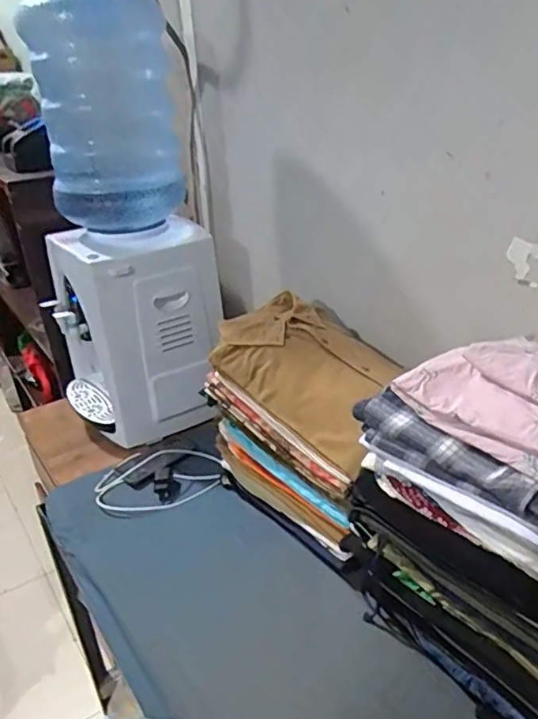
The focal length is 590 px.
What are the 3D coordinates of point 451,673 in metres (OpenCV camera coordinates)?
(0.231, 0.396, 0.705)

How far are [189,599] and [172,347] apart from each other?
0.542 m

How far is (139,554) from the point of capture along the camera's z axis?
104.1 centimetres

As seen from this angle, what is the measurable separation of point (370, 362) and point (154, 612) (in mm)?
557

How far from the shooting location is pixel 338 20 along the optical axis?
113.3cm

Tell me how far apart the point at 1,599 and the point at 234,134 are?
1.683 metres

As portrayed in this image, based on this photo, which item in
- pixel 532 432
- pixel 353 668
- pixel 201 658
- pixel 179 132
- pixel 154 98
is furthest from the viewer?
pixel 179 132

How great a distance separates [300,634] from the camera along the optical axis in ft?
3.044

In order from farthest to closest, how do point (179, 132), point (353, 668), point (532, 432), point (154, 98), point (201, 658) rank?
1. point (179, 132)
2. point (154, 98)
3. point (201, 658)
4. point (353, 668)
5. point (532, 432)

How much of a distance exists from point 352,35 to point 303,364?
2.098 ft

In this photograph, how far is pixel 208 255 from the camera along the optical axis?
1233 mm

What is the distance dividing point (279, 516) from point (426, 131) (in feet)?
2.625

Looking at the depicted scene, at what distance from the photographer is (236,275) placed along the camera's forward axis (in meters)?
1.536

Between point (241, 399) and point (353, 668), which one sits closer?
point (353, 668)

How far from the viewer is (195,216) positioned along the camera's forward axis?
1594 mm

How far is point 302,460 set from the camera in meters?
0.896

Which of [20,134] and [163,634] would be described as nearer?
[163,634]

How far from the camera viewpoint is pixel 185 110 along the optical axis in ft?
4.499

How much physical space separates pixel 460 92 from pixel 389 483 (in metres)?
0.866

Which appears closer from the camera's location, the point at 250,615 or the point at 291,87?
the point at 250,615

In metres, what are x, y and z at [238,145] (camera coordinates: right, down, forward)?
(-0.069, -0.479, 1.391)

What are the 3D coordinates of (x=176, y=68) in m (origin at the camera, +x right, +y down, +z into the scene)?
(-0.193, -0.604, 1.303)

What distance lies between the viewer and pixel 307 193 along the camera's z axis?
1.333 m
